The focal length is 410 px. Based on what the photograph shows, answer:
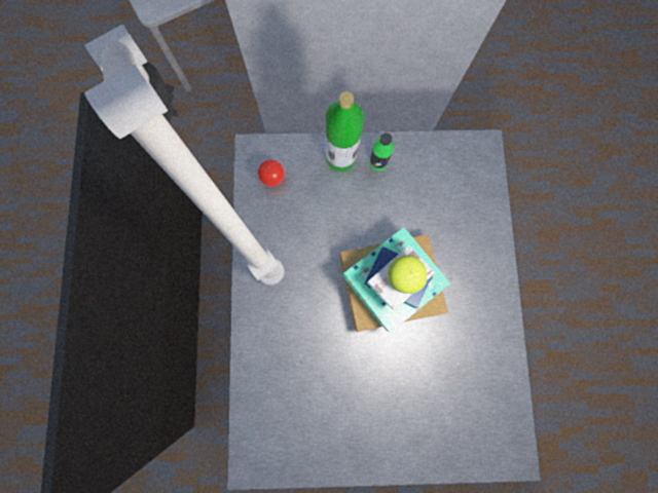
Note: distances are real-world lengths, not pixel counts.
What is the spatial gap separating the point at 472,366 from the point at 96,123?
44.24 inches

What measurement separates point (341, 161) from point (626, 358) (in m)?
1.59

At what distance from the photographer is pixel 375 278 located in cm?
88.7

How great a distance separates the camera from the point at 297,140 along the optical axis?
1.17 meters

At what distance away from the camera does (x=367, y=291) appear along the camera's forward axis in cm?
95.9

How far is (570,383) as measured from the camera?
1727 mm

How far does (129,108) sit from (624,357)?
2.09 m

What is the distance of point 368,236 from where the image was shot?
1115mm

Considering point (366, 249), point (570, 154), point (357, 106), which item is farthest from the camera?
point (570, 154)

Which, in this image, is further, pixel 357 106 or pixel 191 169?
pixel 357 106

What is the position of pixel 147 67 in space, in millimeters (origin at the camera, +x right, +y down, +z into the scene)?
(-290, -286, 647)

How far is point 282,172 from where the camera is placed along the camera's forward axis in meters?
1.09

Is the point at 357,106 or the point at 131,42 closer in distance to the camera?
the point at 131,42

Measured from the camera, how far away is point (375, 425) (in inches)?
40.31

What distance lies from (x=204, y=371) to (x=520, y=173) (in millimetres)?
1685

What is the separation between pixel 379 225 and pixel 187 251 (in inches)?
34.74

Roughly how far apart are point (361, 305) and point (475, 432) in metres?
0.43

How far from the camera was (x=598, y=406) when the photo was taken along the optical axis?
171.1 centimetres

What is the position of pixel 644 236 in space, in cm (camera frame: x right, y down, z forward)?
(143.7, -4.5, 185.0)

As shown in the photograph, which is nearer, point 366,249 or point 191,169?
point 191,169

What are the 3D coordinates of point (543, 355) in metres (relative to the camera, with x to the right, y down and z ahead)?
(0.923, 0.472, 1.747)

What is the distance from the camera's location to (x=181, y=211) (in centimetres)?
157.6

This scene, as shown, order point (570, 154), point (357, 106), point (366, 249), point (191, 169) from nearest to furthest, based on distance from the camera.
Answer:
1. point (191, 169)
2. point (357, 106)
3. point (366, 249)
4. point (570, 154)
